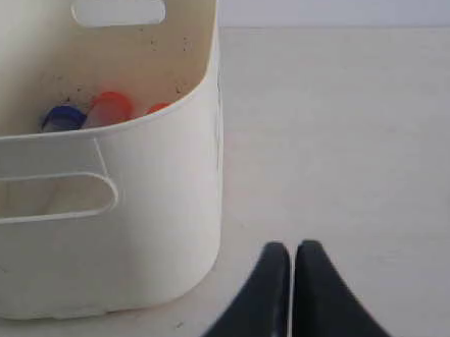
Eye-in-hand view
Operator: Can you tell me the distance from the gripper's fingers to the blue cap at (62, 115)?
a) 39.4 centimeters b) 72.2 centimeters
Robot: a)
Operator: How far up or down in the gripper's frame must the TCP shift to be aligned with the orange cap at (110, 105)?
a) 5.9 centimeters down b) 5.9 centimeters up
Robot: a)
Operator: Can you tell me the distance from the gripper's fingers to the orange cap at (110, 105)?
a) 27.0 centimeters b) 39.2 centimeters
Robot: b)
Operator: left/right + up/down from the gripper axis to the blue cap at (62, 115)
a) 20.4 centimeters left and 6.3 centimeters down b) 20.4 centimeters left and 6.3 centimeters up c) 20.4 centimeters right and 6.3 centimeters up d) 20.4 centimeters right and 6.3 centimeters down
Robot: a)
